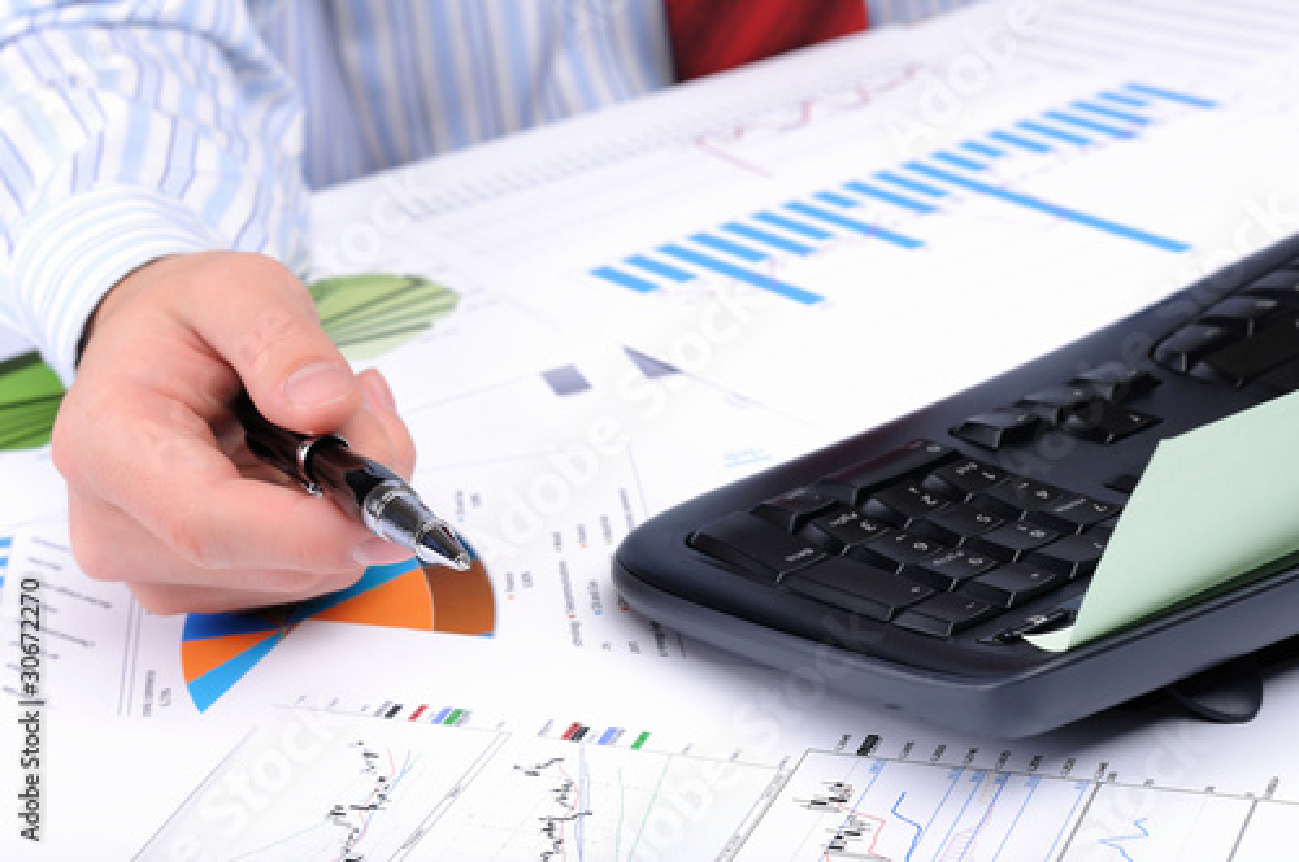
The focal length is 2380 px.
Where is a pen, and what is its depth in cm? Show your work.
Position in the image: (354, 486)
Opposite edges: (235, 408), (468, 559)
Apparent size = √((468 − 235)² + (559 − 408)²) = 278 px
True size ≈ 6.8 cm
Depth = focal length × true size ÷ apparent size = 2380 × 6.8 ÷ 278 = 58.2 cm
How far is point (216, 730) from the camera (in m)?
0.587
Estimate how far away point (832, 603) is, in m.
0.564
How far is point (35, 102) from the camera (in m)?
0.792
